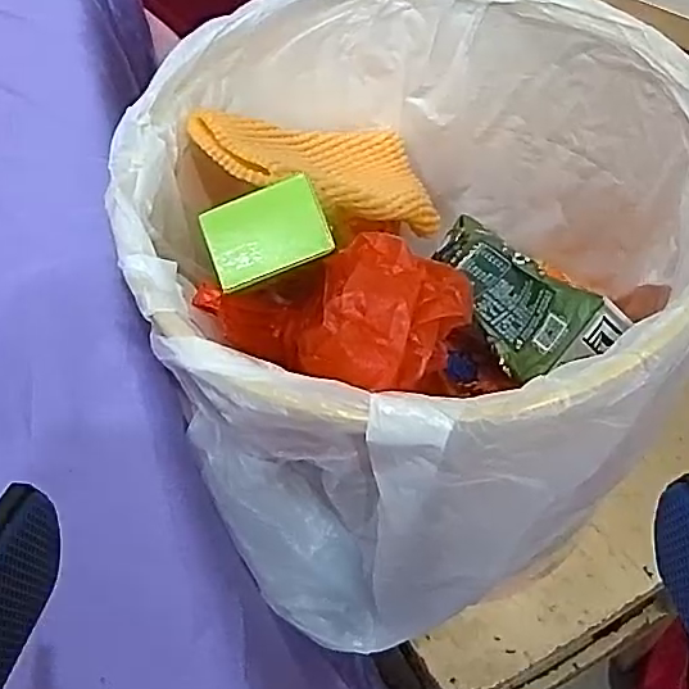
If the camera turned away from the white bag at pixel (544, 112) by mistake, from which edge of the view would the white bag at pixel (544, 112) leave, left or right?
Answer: Right.
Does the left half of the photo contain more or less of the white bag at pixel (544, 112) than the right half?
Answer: Less.
